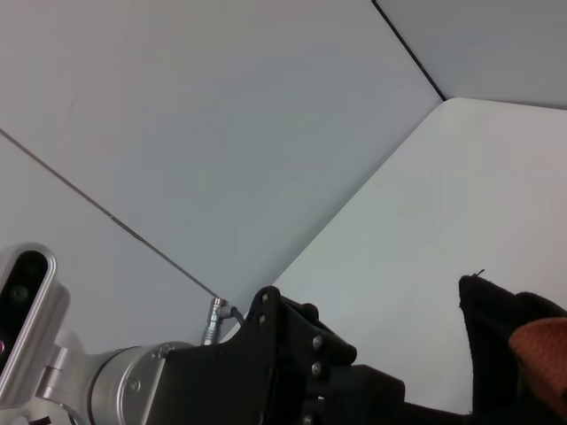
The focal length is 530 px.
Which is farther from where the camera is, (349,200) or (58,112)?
(349,200)

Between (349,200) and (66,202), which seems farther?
(349,200)

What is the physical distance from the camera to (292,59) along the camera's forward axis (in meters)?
0.638

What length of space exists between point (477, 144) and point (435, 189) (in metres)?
0.069

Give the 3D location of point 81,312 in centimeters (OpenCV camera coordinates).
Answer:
(-24.3, 11.6, 63.1)

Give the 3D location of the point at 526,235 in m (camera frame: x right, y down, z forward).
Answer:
(0.207, 0.019, 0.474)

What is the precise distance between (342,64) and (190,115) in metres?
0.201

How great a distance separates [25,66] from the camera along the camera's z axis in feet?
1.714

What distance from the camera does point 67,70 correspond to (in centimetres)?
53.9

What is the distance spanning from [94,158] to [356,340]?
33.5cm

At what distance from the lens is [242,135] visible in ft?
2.104

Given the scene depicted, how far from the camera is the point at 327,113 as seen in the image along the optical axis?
0.681 meters

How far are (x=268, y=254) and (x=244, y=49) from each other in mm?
264

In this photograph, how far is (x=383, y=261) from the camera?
0.587 metres

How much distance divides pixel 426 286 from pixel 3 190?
0.433 metres

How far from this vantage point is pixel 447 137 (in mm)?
658

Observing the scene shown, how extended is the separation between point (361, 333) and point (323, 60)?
328 mm

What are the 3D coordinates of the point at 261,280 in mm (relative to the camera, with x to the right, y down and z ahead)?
(-38, 90, 723)

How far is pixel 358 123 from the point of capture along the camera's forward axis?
0.706 metres

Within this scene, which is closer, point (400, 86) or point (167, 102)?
point (167, 102)

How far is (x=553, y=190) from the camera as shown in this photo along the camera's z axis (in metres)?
0.486
